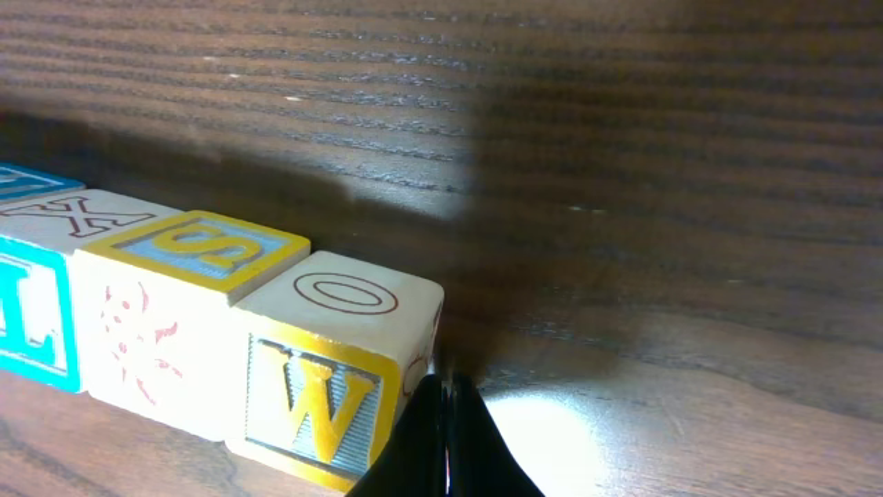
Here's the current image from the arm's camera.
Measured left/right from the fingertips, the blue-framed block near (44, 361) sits 3.0 in left.
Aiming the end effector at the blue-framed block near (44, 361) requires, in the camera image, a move up.
